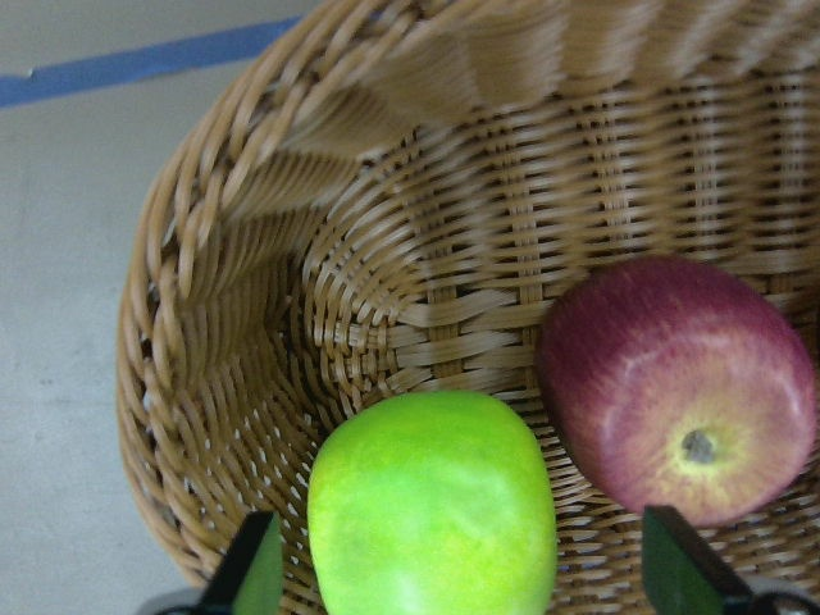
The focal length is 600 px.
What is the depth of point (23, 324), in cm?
21.8
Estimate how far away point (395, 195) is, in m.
0.20
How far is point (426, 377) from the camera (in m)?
0.22
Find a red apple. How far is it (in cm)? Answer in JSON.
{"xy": [675, 378], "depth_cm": 15.7}
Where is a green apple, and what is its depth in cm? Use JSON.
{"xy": [431, 511], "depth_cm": 15.8}
